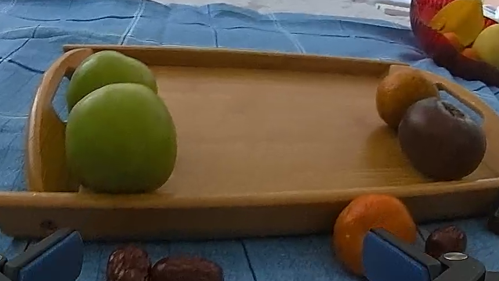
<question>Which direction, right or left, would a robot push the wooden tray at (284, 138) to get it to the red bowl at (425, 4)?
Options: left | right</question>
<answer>right</answer>
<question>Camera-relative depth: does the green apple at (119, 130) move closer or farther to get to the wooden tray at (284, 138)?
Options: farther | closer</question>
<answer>farther</answer>
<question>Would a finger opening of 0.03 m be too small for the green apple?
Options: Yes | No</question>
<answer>Yes</answer>
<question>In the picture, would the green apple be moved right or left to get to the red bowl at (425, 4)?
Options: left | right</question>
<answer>right</answer>
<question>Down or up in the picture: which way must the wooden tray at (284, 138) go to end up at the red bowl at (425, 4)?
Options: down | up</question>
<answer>up</answer>
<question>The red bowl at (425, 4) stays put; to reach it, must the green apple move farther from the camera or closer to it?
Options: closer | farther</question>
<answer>farther</answer>
